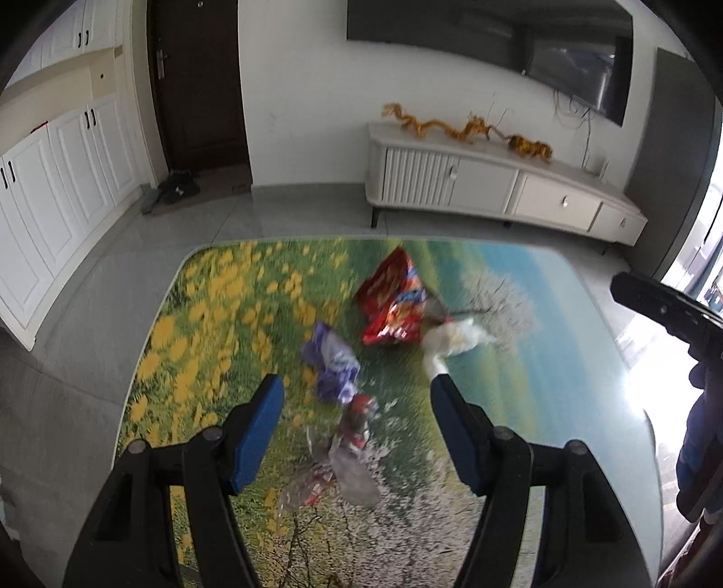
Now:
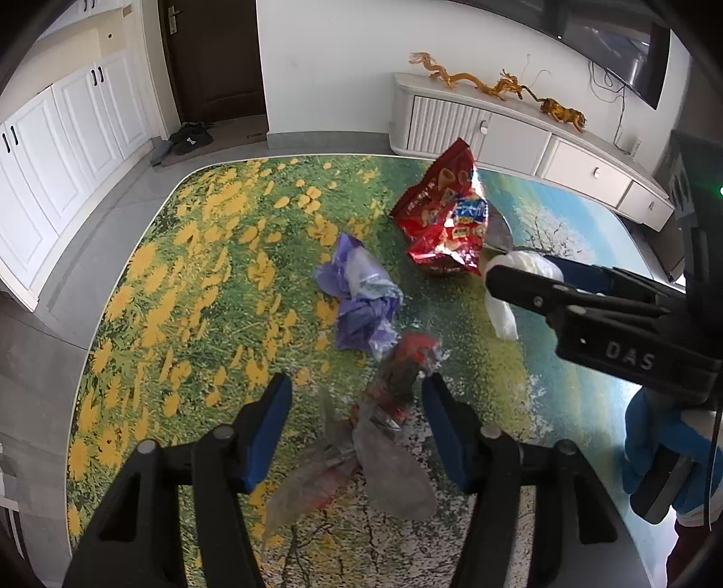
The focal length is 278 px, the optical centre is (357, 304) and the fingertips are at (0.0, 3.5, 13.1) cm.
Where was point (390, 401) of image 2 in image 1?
[352, 434]
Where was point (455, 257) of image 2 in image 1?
[398, 334]
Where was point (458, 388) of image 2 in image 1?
[402, 425]
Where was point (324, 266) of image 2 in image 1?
[306, 344]
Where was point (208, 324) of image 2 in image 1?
[226, 386]
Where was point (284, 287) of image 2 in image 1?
[279, 359]
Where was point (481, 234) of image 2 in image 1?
[420, 312]
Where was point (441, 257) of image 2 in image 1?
[388, 335]
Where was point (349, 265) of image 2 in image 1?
[323, 345]
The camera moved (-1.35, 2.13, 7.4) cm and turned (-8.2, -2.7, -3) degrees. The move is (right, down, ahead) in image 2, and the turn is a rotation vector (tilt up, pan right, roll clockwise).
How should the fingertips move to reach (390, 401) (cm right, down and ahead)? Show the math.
Same point in image 1: (352, 434)
Lens distortion: too large to triangulate
Depth ≈ 12.7 cm
Right of the camera ≈ 1.6 cm
Down from the camera ≈ 4.6 cm
From the fingertips = (right, down, depth) - fingertips = (1.6, 4.6, 12.7) - (0.0, 3.5, 13.1) = (1.6, 1.1, -0.4) cm
Would the fingertips close on that exact spot? yes
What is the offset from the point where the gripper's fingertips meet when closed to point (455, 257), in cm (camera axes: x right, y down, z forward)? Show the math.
Same point in image 1: (398, 334)
Lens distortion: too large to triangulate
Depth ≈ 15.4 cm
Right of the camera ≈ 5.7 cm
Down from the camera ≈ -2.8 cm
From the fingertips = (right, down, depth) - fingertips = (5.7, -2.8, 15.4) - (0.0, 3.5, 13.1) = (5.7, -6.3, 2.3) cm
Would the fingertips close on that exact spot? no
